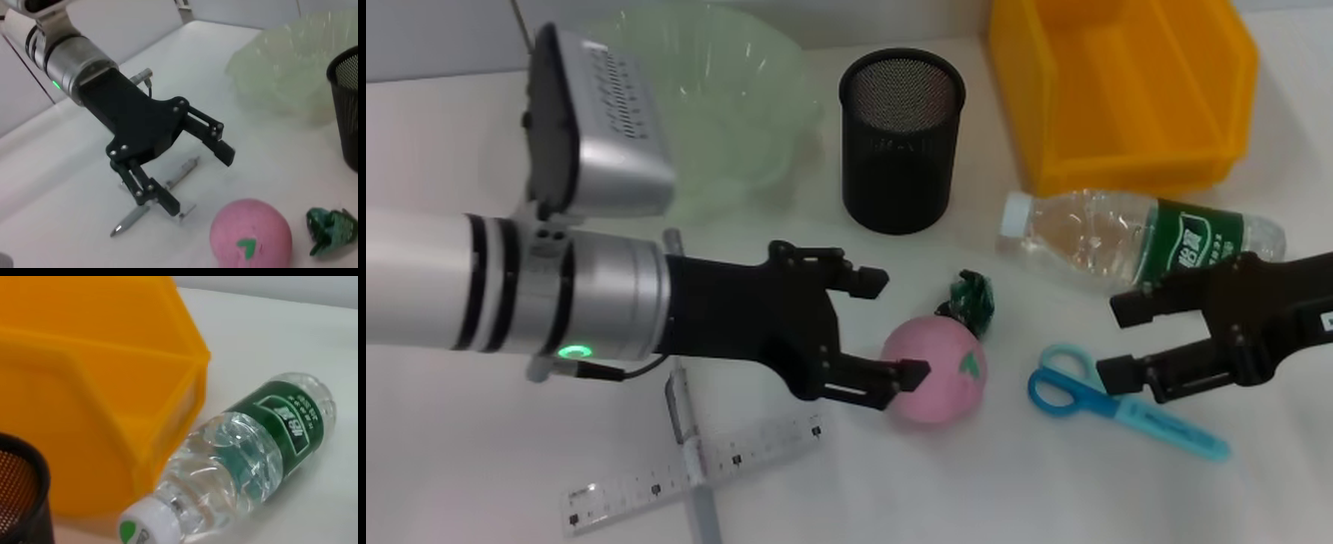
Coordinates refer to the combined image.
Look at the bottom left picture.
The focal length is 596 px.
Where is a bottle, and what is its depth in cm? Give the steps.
Location: (241, 459)
Opposite edges: (191, 432), (261, 503)
Apparent size = √((261 - 191)² + (503 - 432)²) = 100 px
Real size ≈ 6.1 cm
Depth = focal length × real size / apparent size = 596 × 6.1 / 100 = 36.4 cm
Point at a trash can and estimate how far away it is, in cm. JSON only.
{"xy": [66, 399], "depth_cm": 30.8}
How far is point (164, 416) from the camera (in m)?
0.356
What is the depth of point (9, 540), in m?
0.206
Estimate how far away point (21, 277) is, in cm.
41.5
